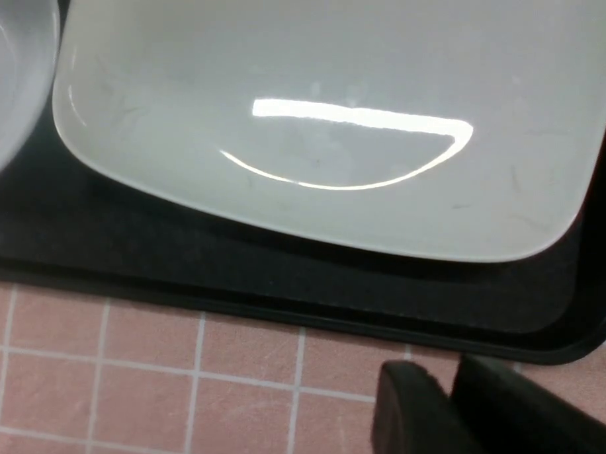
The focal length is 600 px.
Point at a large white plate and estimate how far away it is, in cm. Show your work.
Pixel: (380, 124)
Edge pixels: (59, 130), (603, 130)
Span in the image = 603 − 59 = 544 px
Actual span ≈ 24.5 cm
Distance = focal length × actual span / span in the image = 600 × 24.5 / 544 = 27.0 cm
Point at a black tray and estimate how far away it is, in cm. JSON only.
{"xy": [53, 228], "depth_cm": 30.4}
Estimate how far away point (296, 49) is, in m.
0.293
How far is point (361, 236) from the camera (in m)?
0.270
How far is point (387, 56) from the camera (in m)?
0.287
